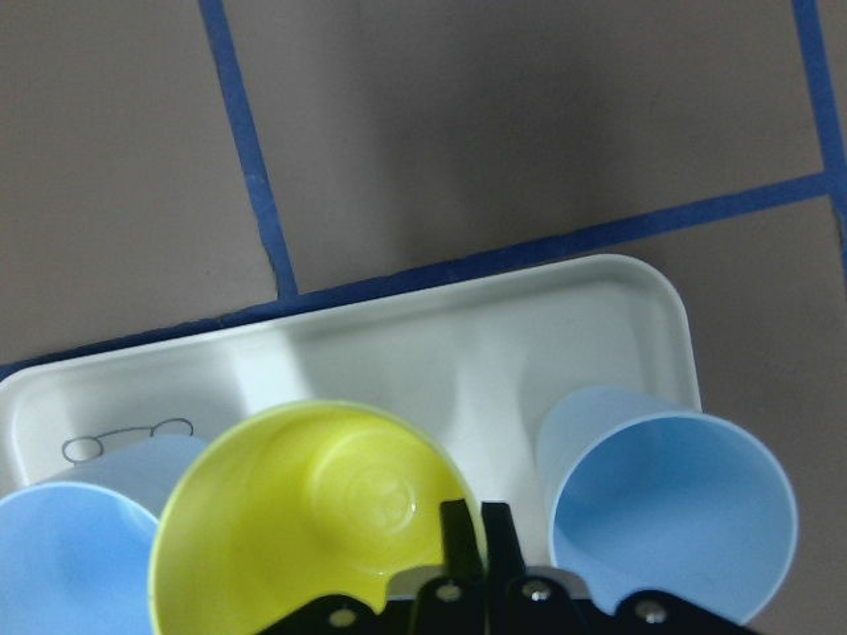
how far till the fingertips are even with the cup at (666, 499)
about 8.0 centimeters
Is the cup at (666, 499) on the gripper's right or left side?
right
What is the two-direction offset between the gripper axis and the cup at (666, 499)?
right 8.1 centimeters / down 2.2 centimeters
